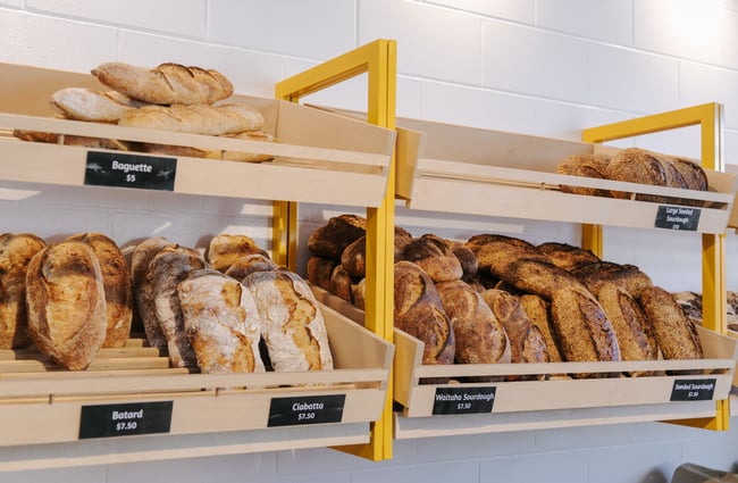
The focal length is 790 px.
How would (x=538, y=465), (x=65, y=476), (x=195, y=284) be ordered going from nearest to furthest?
(x=195, y=284) < (x=65, y=476) < (x=538, y=465)

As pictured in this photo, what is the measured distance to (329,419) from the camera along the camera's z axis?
1.37 m

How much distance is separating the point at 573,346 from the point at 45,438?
1091 mm

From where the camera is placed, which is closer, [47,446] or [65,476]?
[47,446]

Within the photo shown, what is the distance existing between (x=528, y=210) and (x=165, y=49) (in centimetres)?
89

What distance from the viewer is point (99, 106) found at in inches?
52.8

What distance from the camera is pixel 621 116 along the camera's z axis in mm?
2520

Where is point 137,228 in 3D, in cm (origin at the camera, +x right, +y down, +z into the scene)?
(-51, -3, 174)

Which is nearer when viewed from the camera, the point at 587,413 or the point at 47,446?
the point at 47,446

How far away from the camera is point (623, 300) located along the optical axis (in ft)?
6.10

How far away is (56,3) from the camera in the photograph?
1690 millimetres

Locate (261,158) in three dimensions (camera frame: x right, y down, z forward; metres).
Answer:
(-0.20, -0.16, 1.50)

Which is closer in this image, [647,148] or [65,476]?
[65,476]

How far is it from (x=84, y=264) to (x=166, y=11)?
2.39 ft

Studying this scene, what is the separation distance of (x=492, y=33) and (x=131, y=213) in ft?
3.85

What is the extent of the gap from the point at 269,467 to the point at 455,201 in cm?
82

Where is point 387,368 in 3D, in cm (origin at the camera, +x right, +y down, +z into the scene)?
(3, 23, 142)

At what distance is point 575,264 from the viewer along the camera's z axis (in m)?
2.02

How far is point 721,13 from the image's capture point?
2734 millimetres

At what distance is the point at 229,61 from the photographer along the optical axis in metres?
1.87

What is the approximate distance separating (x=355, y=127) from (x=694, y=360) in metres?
0.94

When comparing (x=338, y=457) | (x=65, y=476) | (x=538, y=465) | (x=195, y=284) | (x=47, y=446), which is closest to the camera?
(x=47, y=446)

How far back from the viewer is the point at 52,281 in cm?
129
